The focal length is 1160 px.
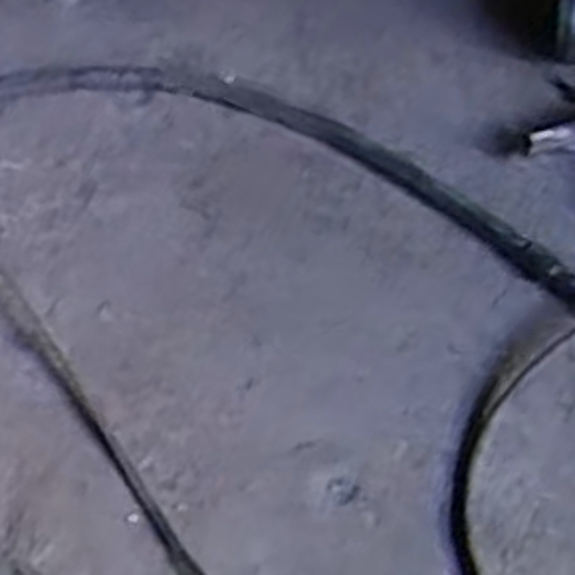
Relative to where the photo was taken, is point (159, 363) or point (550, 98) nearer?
point (159, 363)

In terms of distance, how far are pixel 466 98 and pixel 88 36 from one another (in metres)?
0.32

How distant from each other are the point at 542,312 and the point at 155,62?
388mm

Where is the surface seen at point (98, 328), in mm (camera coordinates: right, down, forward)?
(-133, 29, 817)

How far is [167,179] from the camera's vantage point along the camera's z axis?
904 mm

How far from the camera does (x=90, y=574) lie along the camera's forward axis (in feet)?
2.35

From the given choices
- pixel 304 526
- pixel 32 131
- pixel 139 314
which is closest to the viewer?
pixel 304 526

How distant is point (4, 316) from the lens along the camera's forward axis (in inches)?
32.22

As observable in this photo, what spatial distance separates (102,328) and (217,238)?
116 mm

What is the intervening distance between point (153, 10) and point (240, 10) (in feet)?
0.25

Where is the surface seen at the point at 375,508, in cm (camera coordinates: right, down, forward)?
(5.7, 14.3, 74.6)

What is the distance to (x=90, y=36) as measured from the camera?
99.9 centimetres

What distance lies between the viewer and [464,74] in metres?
0.98

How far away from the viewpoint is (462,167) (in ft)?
3.06

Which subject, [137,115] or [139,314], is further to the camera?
[137,115]

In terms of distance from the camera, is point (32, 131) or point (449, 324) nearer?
point (449, 324)

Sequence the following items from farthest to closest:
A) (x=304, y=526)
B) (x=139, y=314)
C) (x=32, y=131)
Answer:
(x=32, y=131) → (x=139, y=314) → (x=304, y=526)

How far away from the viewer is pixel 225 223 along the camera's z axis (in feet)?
2.89

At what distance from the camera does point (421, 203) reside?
892 millimetres

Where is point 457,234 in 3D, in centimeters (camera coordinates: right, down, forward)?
(12.7, -3.9, 87.5)

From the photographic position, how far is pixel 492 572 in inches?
28.54

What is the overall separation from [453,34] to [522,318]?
0.30m

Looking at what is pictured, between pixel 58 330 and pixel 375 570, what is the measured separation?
0.28 meters
